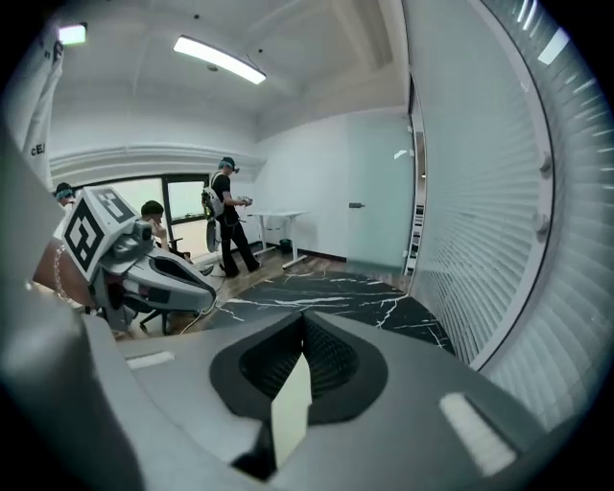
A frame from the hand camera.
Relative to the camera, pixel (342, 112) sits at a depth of 168.1 cm.
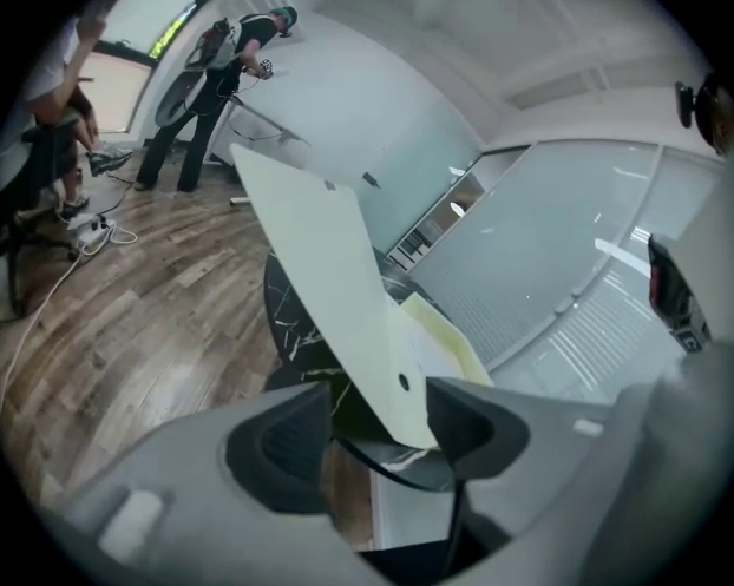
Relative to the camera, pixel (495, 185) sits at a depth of 109.4 cm.
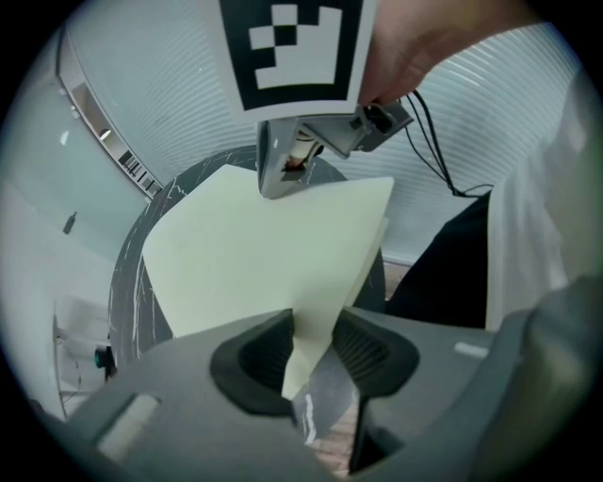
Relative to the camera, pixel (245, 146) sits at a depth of 39.0 cm.
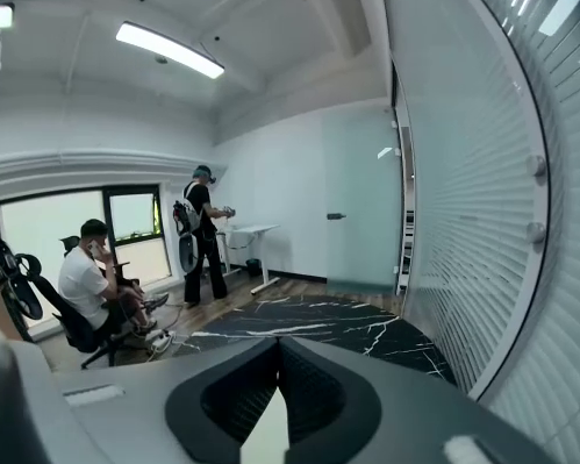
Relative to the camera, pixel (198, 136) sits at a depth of 267.8 cm.
